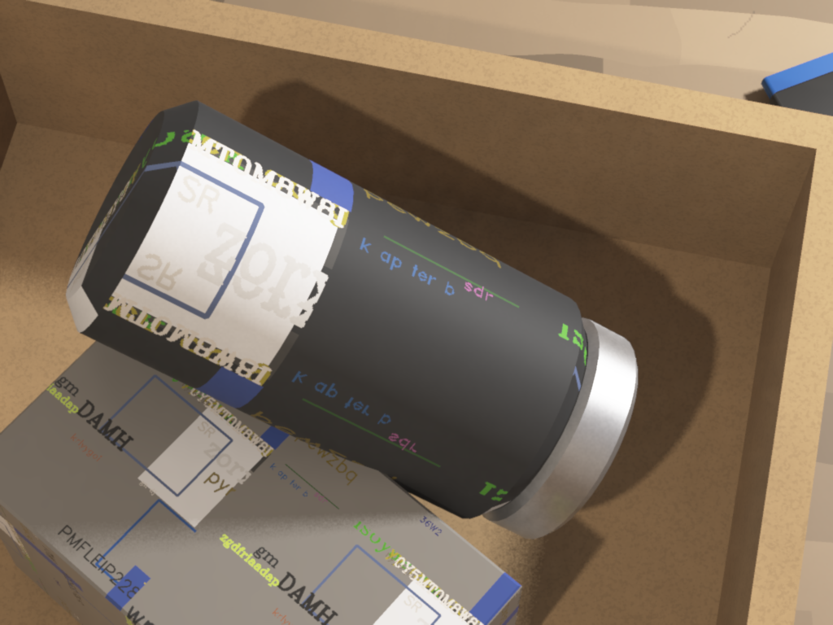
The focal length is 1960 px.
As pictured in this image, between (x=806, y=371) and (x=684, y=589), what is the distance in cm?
8.4

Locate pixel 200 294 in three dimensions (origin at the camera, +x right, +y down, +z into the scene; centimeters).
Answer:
(-4.9, -0.4, 44.8)

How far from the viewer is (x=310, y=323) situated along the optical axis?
1.489 feet

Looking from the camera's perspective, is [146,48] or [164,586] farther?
[146,48]

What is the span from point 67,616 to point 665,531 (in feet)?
0.558

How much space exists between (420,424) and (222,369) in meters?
0.049

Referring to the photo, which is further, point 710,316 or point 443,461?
point 710,316

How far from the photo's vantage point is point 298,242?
1.486ft

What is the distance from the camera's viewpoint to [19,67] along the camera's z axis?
1.908 ft

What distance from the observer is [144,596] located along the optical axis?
46.7cm

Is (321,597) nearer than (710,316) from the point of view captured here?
Yes

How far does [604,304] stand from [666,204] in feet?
0.121

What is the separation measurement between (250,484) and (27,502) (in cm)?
5.4

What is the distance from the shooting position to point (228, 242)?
447 mm

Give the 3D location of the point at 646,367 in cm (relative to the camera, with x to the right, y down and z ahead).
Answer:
(6.8, 1.6, 57.9)

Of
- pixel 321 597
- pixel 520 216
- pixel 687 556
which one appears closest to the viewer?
pixel 321 597

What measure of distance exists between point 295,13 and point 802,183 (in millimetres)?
182

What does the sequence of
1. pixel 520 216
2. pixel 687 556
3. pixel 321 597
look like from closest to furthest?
pixel 321 597
pixel 687 556
pixel 520 216

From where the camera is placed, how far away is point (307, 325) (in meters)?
0.454

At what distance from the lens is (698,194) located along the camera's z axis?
563 mm

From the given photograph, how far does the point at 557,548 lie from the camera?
55.5 centimetres

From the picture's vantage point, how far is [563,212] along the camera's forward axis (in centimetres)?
59.0

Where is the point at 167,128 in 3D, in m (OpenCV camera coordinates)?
(-0.058, -0.043, 0.456)
